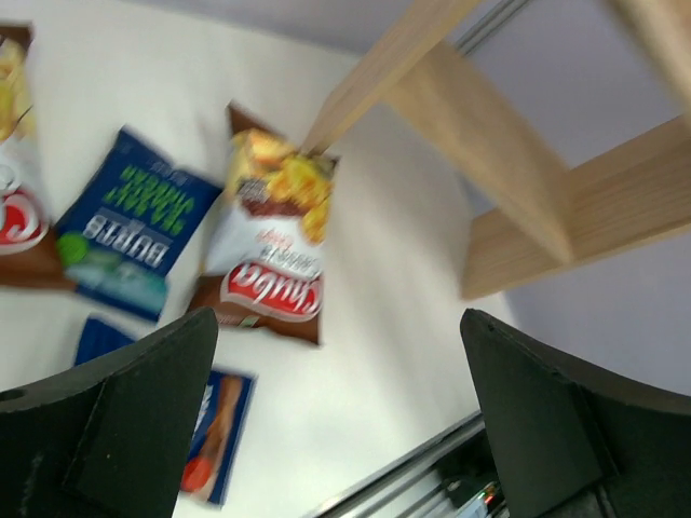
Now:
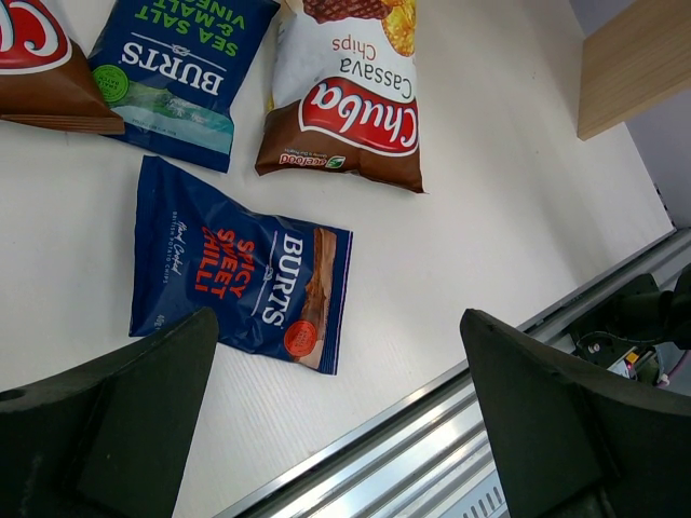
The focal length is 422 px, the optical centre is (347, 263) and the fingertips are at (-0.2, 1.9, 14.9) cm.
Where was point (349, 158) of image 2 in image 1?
[261, 318]
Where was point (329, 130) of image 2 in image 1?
[245, 301]
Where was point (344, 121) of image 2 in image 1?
[258, 294]
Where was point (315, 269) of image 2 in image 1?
[218, 412]
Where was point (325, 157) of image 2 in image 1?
[241, 317]
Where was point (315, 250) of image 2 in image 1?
[221, 396]
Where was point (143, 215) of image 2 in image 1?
[81, 356]
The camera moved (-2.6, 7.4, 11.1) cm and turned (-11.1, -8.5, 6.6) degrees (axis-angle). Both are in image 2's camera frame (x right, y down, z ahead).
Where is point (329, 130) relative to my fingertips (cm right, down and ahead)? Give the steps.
Match in image 1: (245, 301)
Lens distortion: small
Without the rotation = (245, 301) rotated by (11.1, 8.5, -6.6) degrees = (310, 227)
Shift in y = 227 - 130 = 97 px
Pixels from centre = 227 - 263 = -36 px
Depth = (focal length * move down - pixels from centre * move ahead) / shift = (422 * 7.4 - (-36) * 11.1) / 97 = (3122.8 - (-399.6)) / 97 = 3522.4 / 97 = 36.3 cm
Right of the camera = (x - centre x) * depth / focal length = (329 - 347) * 36.3 / 422 = -1.5 cm
Down from the camera = (y - centre y) * depth / focal length = (130 - 263) * 36.3 / 422 = -11.4 cm
Offset = (right, down, depth) - fingertips = (-1.5, -11.4, 36.3) - (-0.2, 1.9, 14.9) = (-1.3, -13.3, 21.4) cm
Between the fingers? no
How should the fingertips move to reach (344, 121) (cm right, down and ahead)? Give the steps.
Match in image 1: (258, 294)
Lens distortion: small
Without the rotation = (258, 294) rotated by (11.1, 8.5, -6.6) degrees = (321, 218)
Shift in y = 218 - 121 = 97 px
Pixels from centre = 218 - 263 = -45 px
Depth = (focal length * move down - pixels from centre * move ahead) / shift = (422 * 7.4 - (-45) * 11.1) / 97 = (3122.8 - (-499.5)) / 97 = 3622.3 / 97 = 37.3 cm
Right of the camera = (x - centre x) * depth / focal length = (344 - 347) * 37.3 / 422 = -0.3 cm
Down from the camera = (y - centre y) * depth / focal length = (121 - 263) * 37.3 / 422 = -12.6 cm
Offset = (right, down, depth) - fingertips = (-0.3, -12.6, 37.3) - (-0.2, 1.9, 14.9) = (-0.1, -14.5, 22.4) cm
Between the fingers? no
